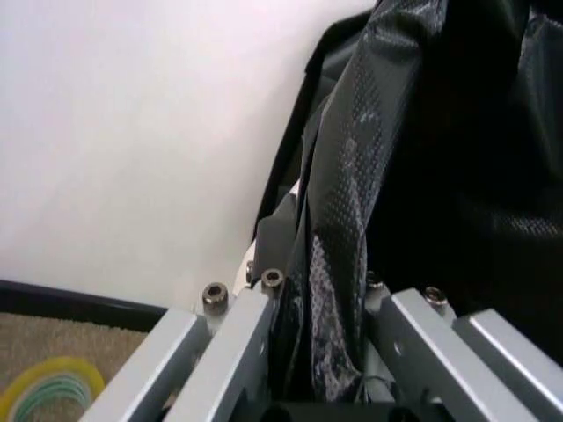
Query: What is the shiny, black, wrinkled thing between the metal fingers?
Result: It looks like a piece of textured black plastic or leather-like material, perhaps part of a bag or jacket.
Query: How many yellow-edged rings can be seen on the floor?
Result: There is one yellow-edged ring on the floor.
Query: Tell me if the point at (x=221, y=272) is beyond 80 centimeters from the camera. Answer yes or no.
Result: No
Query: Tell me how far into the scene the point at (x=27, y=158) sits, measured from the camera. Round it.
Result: Maybe 35 centimeters.
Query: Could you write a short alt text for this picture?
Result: A robot gripper's metal fingers hold a fold of shiny black material in front of a white wall.
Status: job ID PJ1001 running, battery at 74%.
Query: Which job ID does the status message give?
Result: The status message gives the job ID as PJ1001.
